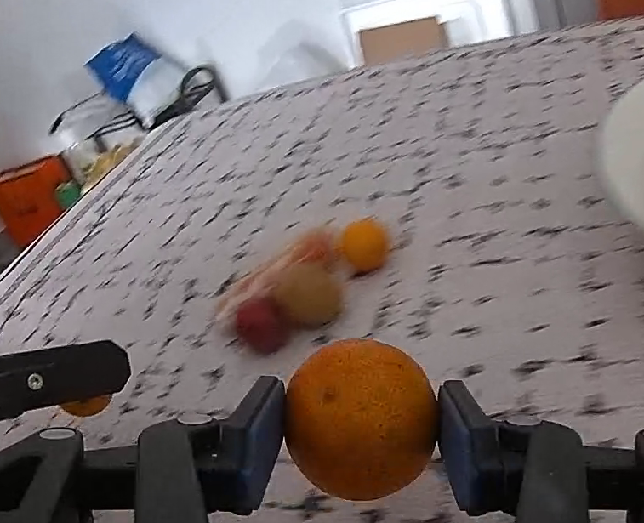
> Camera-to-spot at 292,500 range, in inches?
7.9
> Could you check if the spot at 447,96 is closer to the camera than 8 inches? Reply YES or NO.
NO
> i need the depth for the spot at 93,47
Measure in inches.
81.2
